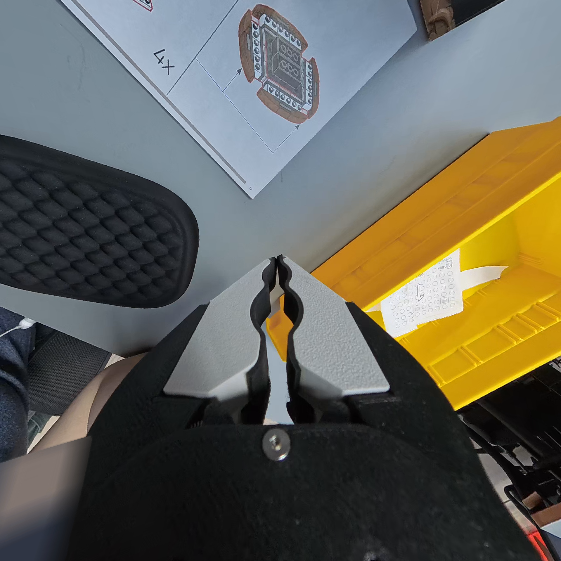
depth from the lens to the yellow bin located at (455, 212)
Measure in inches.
I'd estimate 7 in.

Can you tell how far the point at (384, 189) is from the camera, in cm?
Approximately 23 cm.

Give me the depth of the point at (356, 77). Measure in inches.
About 7 in.

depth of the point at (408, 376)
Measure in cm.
It's 7 cm away.

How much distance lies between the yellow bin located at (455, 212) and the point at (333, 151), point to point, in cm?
It's about 11 cm.

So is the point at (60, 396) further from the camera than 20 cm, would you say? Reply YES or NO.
YES

